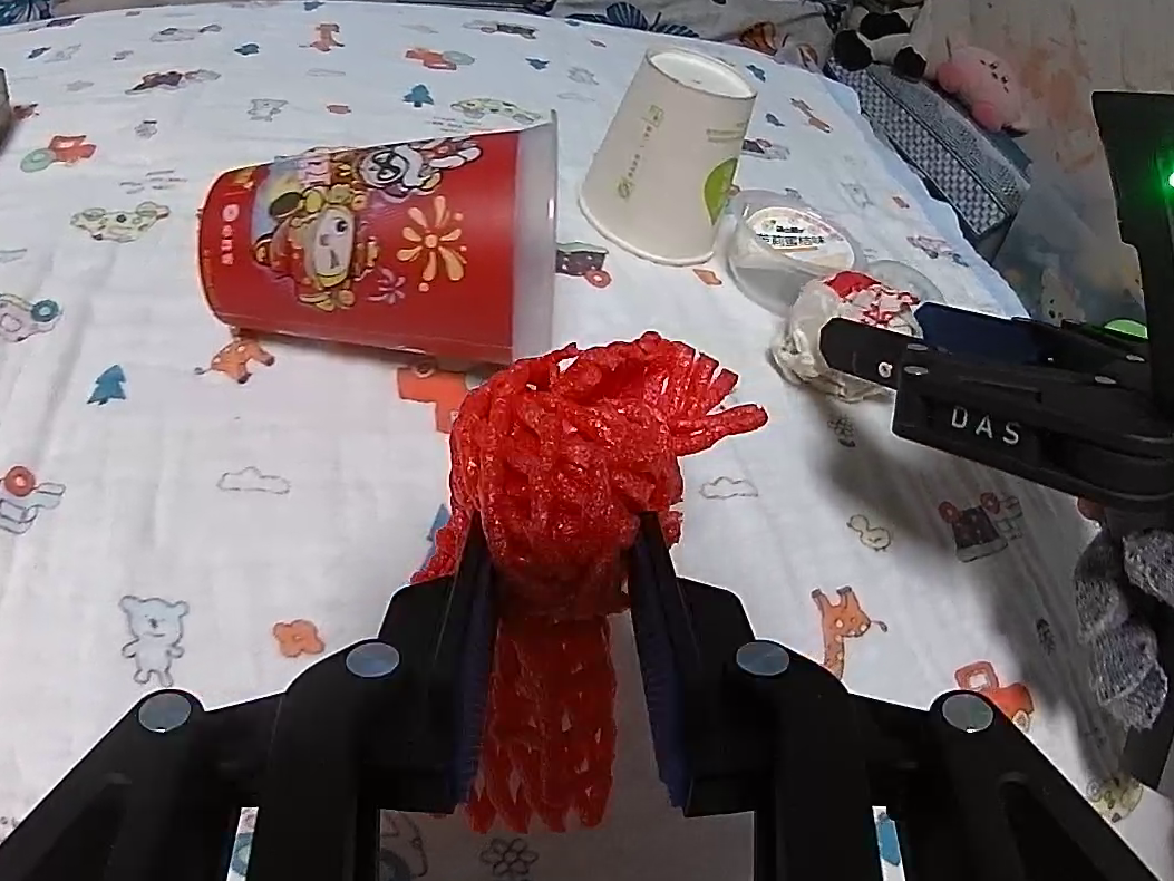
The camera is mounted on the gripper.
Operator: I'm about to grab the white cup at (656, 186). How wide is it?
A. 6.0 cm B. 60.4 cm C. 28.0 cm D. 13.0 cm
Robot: A.
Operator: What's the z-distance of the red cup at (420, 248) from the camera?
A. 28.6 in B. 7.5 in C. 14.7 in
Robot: B.
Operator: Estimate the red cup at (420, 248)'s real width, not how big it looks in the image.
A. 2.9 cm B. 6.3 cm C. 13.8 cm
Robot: B.
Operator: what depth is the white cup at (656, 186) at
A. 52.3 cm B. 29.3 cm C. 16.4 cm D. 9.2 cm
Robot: B.
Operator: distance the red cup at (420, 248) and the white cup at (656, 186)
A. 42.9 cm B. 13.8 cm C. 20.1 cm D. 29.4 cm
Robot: B.
